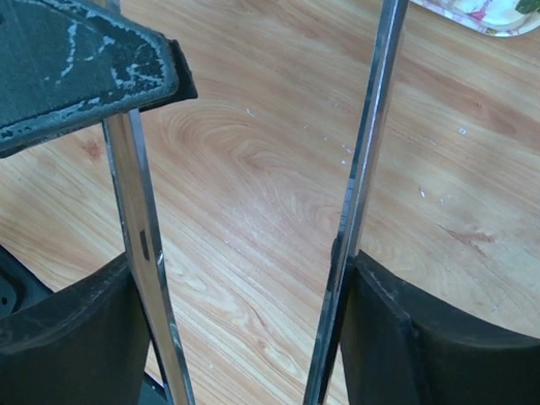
Prompt: what is distance of the spot at (321, 4) to the camera
In millimeters, please. No need to be exact.
Response: ~270 millimeters

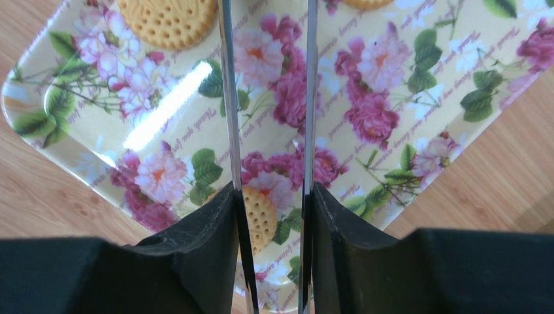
Prompt: what is distance of the spot at (174, 96) to the camera
In millimeters, please. No need to be exact.
Response: ~160 millimeters

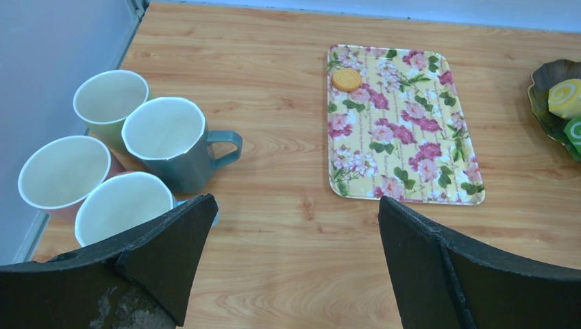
Prompt: what is distance of the spot at (491, 155) to the camera
In millimeters, please. No need to be exact.
Response: ~445 millimeters

